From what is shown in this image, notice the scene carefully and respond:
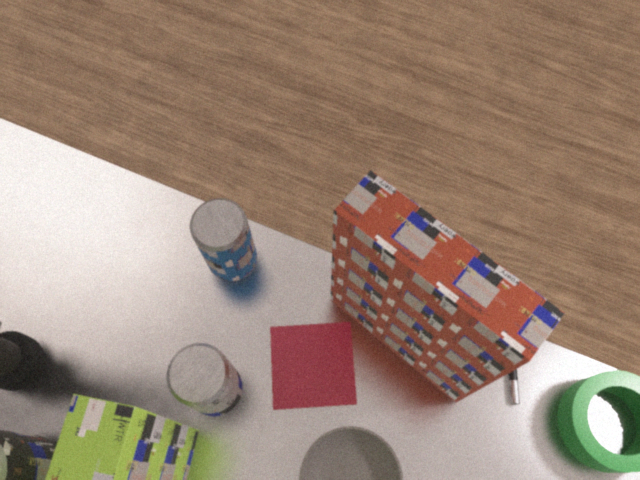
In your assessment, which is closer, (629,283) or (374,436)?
(374,436)

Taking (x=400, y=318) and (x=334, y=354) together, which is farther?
(x=334, y=354)

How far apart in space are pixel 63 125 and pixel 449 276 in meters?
1.562

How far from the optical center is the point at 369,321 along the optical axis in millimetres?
742

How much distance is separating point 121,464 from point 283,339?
1.048 ft

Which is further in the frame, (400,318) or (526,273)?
(526,273)

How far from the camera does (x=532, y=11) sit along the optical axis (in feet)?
6.268

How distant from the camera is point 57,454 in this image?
1.572ft

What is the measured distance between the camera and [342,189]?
1.698 meters

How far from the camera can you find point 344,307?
0.776 m

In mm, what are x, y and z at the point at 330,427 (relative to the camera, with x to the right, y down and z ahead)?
(13, 225, 743)

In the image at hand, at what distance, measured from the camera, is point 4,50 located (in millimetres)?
1869

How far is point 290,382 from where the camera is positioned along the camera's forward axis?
29.92 inches

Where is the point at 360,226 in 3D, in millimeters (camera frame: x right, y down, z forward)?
(34, -11, 524)

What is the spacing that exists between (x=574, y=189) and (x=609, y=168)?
0.124m

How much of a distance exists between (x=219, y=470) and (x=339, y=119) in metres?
1.230

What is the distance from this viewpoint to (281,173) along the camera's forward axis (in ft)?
5.632
